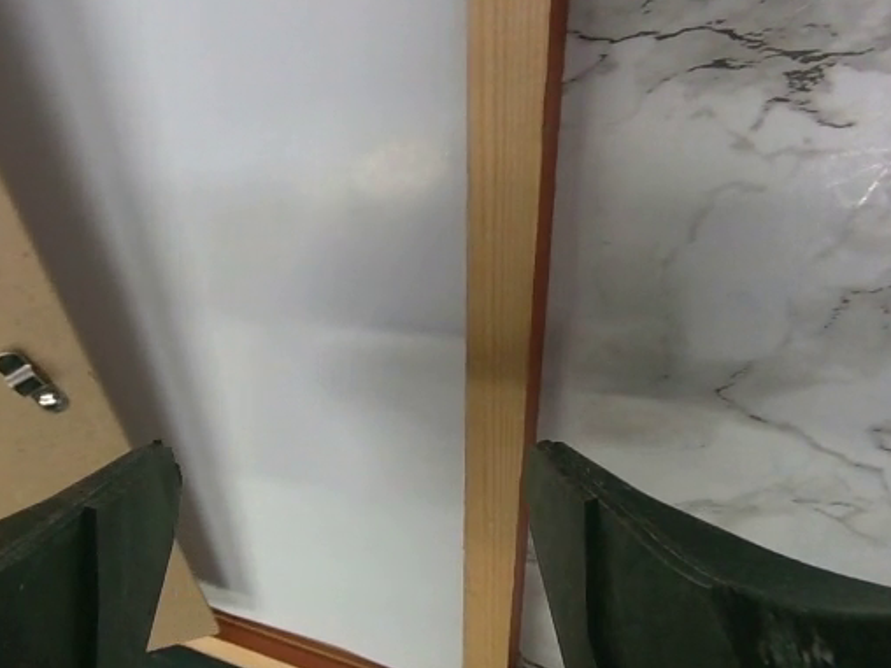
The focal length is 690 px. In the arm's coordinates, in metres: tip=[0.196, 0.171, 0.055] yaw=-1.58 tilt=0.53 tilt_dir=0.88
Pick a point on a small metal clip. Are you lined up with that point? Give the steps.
Small metal clip: pixel (21, 376)
Going straight down, the gripper lands at: (424, 362)
Offset right in the picture: about -0.099 m
Offset up in the picture: about -0.003 m
Picture right, in the arm's axes = (cos(yaw), sin(yaw)) = (cos(-1.58), sin(-1.58)) = (-0.009, -1.000)
Picture up, in the arm's axes = (-sin(yaw), cos(yaw)) = (1.000, -0.009)
Move = offset right * picture right + offset up * picture up = -0.099 * (-0.009, -1.000) + (-0.003) * (1.000, -0.009) = (-0.002, 0.099) m
New position = tip + move = (0.196, 0.171) + (-0.002, 0.099) = (0.194, 0.270) m
Length of the move = sqrt((-0.002)^2 + 0.099^2) = 0.099 m
Lined up (within 0.02 m)? 0.099 >= 0.02, so no
